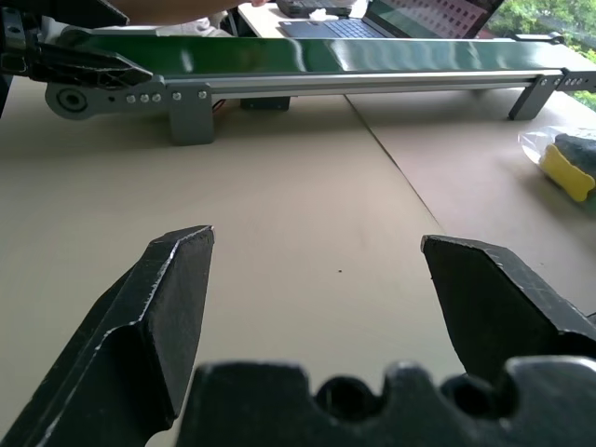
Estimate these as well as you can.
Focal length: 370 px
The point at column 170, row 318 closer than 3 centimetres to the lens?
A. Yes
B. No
B
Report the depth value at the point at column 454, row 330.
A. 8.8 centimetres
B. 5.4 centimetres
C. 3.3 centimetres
A
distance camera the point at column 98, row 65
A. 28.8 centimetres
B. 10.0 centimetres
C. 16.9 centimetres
A
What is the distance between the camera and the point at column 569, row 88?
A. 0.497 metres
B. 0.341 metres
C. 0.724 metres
A
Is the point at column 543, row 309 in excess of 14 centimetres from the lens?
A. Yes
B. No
B
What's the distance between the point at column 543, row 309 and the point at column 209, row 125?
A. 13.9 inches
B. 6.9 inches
A
